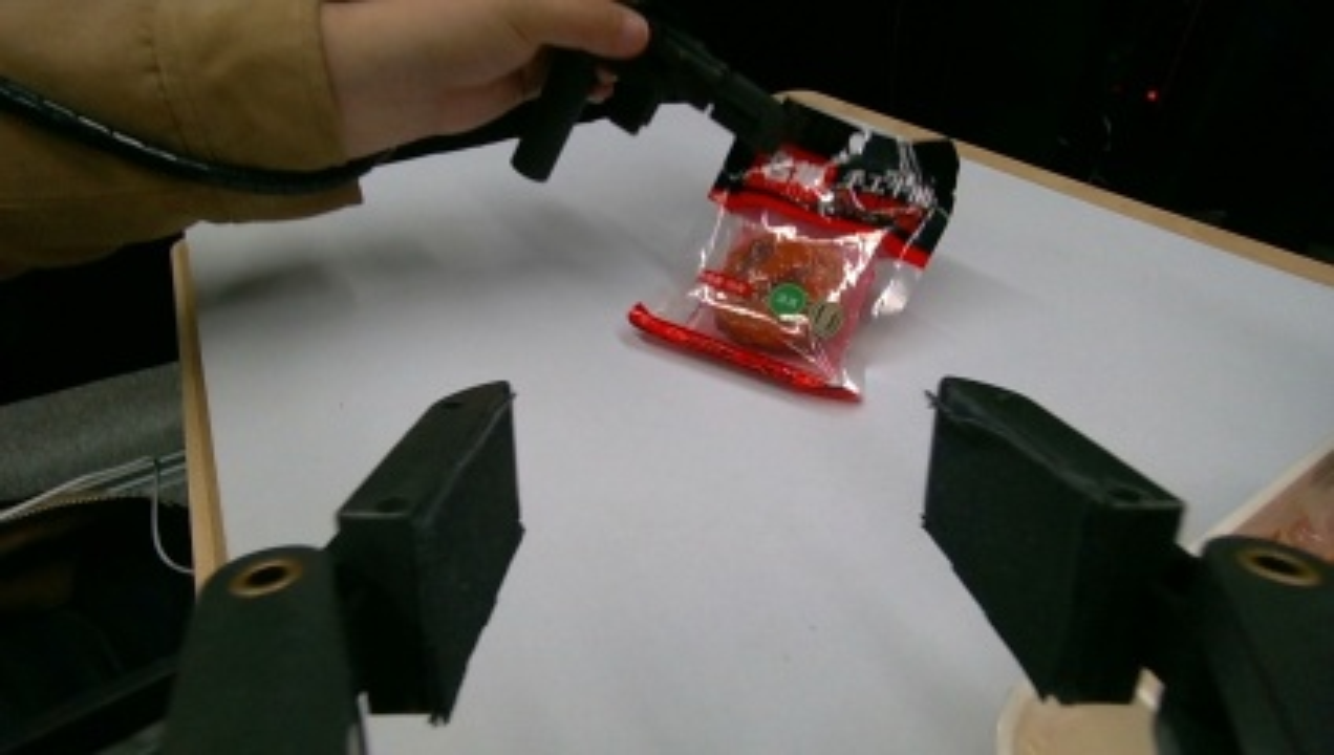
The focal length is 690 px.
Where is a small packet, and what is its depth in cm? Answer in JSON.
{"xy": [816, 243], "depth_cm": 33.6}
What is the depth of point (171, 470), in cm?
117.7
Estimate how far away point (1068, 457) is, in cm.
7.6
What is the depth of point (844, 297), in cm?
32.5
